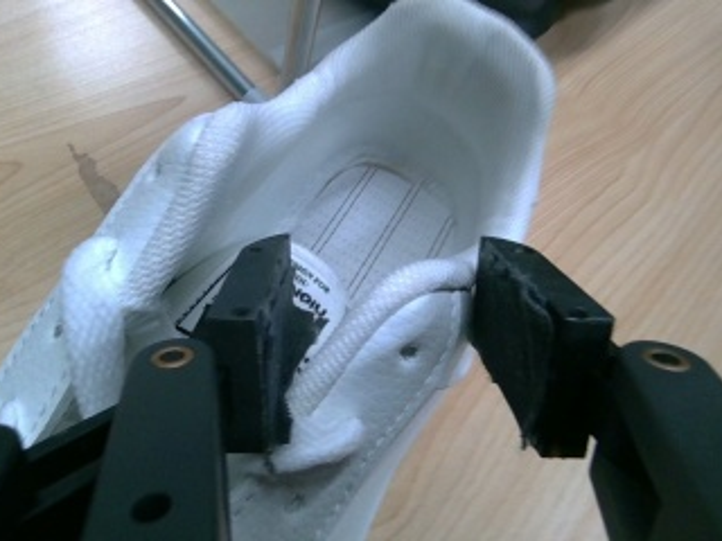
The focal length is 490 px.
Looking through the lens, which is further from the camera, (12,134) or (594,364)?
(12,134)

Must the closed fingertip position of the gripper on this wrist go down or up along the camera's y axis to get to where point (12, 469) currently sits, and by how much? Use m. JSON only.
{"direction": "down", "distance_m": 0.016}

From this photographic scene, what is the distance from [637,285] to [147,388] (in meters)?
0.24

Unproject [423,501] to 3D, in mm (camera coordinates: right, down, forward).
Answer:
(21, 78, 165)

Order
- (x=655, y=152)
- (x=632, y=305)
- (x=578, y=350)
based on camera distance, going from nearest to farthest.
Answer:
(x=578, y=350) → (x=632, y=305) → (x=655, y=152)

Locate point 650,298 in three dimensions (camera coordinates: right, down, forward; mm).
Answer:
(137, 13, 238)

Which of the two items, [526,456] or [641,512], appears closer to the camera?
[641,512]

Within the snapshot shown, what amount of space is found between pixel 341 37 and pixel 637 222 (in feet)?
0.59

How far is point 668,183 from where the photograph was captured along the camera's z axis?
11.08 inches

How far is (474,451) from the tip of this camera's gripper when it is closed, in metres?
0.10

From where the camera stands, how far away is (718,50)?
369mm

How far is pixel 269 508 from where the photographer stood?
0.371ft

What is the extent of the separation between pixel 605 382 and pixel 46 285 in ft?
0.55

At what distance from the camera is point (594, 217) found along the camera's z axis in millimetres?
252

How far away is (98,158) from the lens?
18.7 centimetres

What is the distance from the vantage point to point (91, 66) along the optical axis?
205 millimetres

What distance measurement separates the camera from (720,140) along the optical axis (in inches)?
12.43

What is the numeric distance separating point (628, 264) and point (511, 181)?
14.8 cm

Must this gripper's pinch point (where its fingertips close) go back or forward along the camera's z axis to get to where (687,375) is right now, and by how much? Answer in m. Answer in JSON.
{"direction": "back", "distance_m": 0.045}

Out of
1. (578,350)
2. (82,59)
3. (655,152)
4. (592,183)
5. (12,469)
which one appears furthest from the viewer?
(655,152)

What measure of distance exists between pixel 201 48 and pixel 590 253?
0.21 m

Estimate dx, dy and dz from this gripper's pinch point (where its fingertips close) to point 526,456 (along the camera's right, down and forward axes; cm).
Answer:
(5.7, 6.2, 7.0)

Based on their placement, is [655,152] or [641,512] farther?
[655,152]

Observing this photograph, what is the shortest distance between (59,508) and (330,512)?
0.06 meters

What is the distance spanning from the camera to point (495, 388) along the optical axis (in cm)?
19.2

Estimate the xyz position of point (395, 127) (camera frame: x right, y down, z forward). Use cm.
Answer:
(1.1, -4.5, 15.3)

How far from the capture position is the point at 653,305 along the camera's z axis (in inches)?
9.29
